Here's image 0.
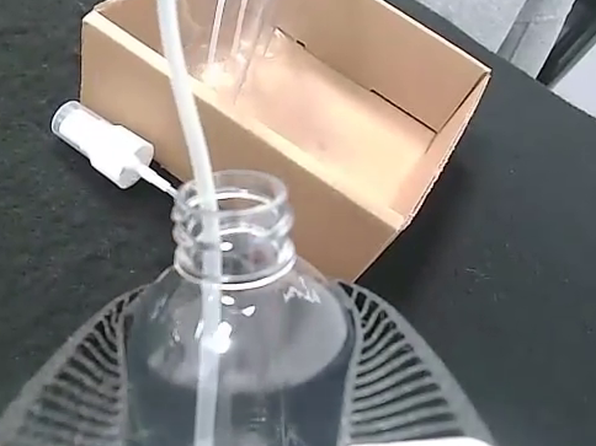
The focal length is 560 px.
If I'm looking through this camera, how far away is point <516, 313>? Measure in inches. 10.6
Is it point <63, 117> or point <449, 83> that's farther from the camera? point <449, 83>
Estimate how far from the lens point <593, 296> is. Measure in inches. 11.5
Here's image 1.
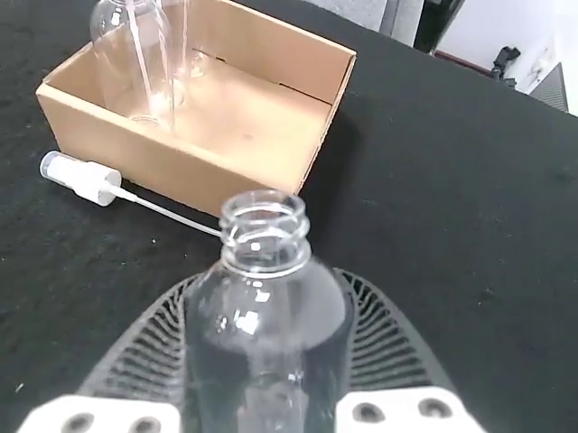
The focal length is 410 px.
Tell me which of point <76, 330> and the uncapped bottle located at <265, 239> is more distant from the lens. point <76, 330>
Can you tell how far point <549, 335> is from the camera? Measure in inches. 9.9
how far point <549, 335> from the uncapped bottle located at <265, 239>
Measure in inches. 8.8
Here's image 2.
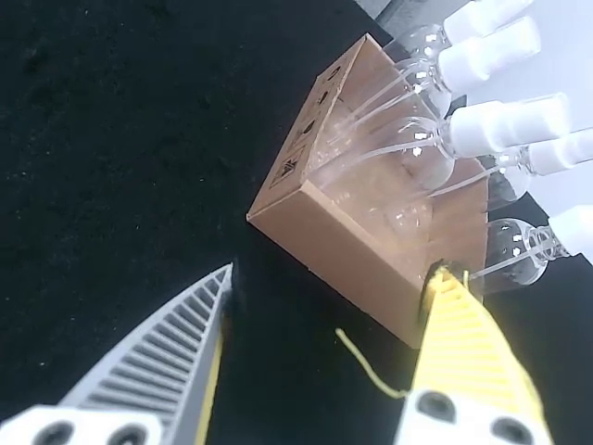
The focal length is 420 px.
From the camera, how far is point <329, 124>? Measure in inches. 12.7
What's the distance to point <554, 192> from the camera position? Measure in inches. 24.7
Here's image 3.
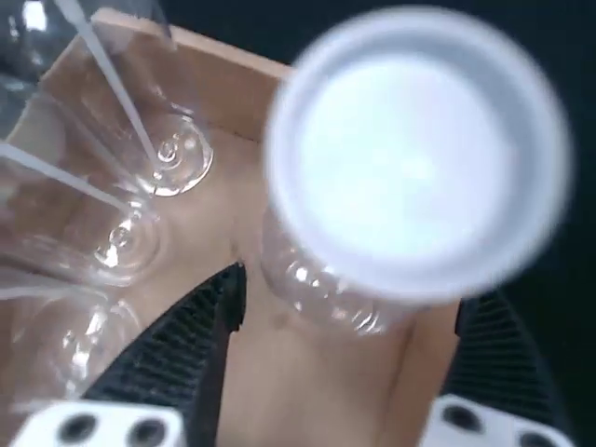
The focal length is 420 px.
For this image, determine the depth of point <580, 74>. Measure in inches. 7.5
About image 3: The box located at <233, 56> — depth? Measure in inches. 6.0
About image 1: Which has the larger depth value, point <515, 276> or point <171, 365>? point <515, 276>
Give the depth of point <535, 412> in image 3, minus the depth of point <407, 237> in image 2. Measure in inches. -10.0
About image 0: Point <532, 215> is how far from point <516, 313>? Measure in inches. 2.7
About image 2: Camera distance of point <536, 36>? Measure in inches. 7.9
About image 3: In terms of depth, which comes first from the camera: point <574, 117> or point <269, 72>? point <269, 72>
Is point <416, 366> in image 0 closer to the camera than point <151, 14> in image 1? yes
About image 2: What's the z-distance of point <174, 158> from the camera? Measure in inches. 9.0
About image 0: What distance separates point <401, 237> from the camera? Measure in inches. 10.7
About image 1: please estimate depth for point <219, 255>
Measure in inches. 9.7
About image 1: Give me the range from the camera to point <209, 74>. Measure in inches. 13.1
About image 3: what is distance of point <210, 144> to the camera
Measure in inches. 7.3
